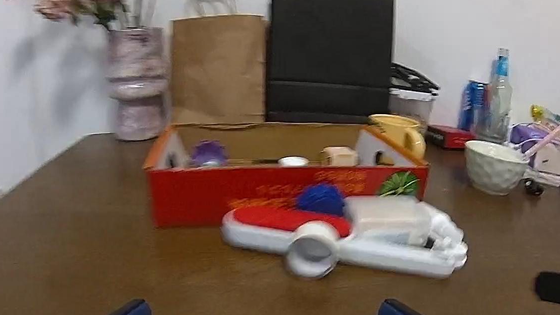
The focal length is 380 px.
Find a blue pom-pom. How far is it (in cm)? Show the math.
Location: (320, 198)
Edge pixels: (299, 194), (344, 201)
Span in pixels = √((344 - 299)² + (201 - 194)²) = 46 px
Physical span ≈ 4.9 cm
Depth = focal length · physical span / span in pixels = 380 · 4.9 / 46 = 40.5 cm
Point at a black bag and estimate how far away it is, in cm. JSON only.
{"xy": [330, 55], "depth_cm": 69.3}
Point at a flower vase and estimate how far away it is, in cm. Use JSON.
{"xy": [137, 92], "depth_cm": 70.4}
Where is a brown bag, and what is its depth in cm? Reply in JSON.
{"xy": [218, 67], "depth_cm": 74.0}
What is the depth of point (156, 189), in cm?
38.9
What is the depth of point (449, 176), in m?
0.608
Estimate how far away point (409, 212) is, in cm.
38.0
